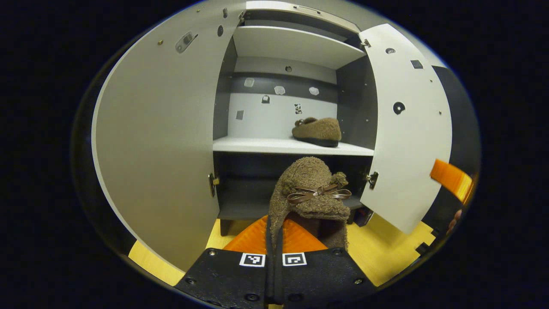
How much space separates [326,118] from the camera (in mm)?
349

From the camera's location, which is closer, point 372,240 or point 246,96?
point 372,240

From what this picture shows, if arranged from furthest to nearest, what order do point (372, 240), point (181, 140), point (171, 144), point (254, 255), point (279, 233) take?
1. point (372, 240)
2. point (181, 140)
3. point (171, 144)
4. point (279, 233)
5. point (254, 255)

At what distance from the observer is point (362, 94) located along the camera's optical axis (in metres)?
0.395

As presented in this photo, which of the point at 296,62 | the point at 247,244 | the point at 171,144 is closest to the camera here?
the point at 247,244

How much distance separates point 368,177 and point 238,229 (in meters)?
0.477

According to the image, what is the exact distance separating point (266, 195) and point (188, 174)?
302mm

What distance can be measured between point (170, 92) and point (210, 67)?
5.62 inches

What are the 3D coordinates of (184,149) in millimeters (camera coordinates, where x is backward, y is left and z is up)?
(-157, 121, 11)

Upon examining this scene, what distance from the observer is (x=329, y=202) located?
117 mm

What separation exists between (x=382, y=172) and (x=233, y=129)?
589 millimetres

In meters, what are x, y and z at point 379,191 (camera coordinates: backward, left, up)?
(-0.322, -0.331, -0.126)

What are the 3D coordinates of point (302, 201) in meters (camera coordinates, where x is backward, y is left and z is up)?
(-0.127, -0.028, -0.050)

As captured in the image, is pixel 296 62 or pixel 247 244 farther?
pixel 296 62

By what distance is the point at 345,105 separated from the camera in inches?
20.85

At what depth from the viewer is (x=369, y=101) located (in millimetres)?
362

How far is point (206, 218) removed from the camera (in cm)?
21.7

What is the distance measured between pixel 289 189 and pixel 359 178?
410mm

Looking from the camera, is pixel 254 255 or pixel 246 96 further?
pixel 246 96

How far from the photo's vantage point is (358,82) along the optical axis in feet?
1.318

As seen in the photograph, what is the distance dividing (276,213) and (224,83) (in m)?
0.465

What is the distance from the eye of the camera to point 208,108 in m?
0.232

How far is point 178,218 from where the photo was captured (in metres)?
0.123
